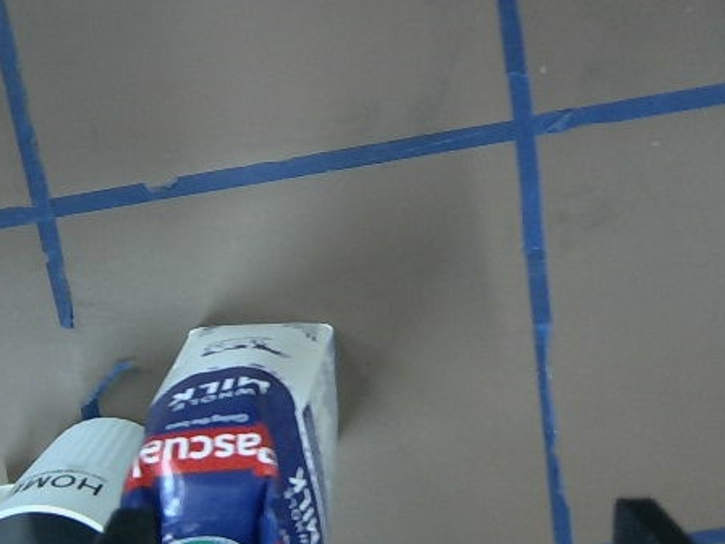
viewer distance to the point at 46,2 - 35.3cm
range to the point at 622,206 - 38.4cm
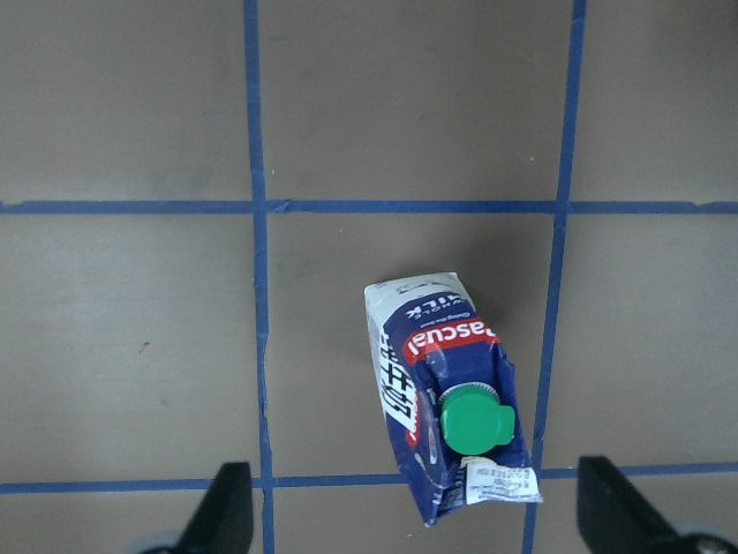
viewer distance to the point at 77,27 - 37.3cm
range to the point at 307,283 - 42.8cm
